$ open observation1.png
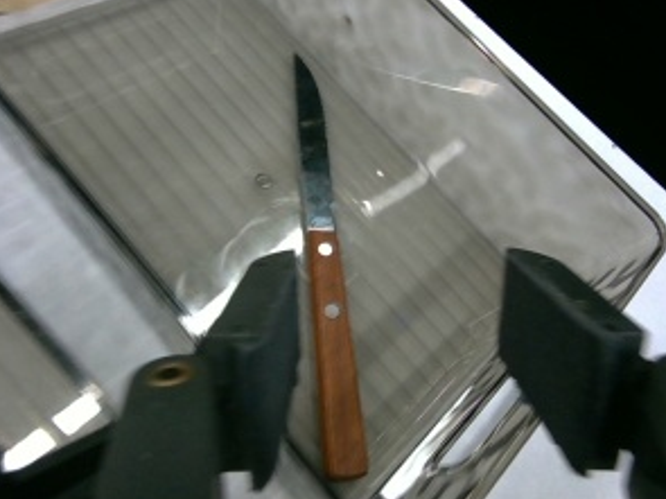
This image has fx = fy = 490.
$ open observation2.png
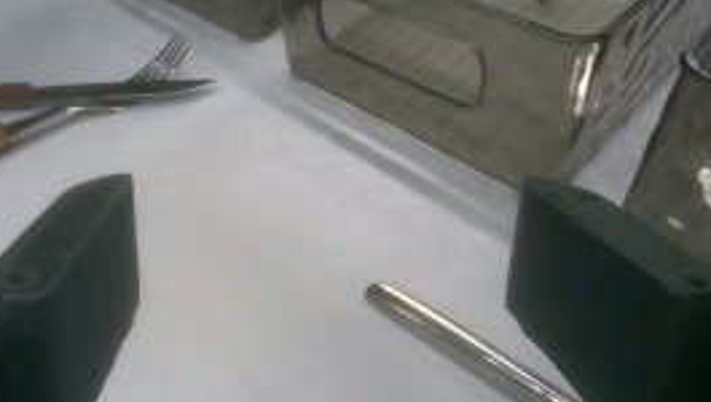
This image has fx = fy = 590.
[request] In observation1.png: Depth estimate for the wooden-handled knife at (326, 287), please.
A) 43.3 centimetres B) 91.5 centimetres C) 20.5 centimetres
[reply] C
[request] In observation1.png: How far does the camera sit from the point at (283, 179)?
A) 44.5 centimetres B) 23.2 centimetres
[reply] B
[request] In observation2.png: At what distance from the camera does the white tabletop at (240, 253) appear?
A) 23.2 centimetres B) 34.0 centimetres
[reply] A
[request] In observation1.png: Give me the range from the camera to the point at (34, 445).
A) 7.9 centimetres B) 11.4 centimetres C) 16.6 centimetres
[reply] C
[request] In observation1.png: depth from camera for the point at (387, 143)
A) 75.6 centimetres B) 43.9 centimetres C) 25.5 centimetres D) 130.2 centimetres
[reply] C
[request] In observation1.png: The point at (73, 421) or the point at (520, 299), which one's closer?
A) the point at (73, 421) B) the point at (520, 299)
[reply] B
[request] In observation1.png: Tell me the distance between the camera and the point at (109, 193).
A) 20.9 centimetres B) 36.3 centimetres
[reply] A
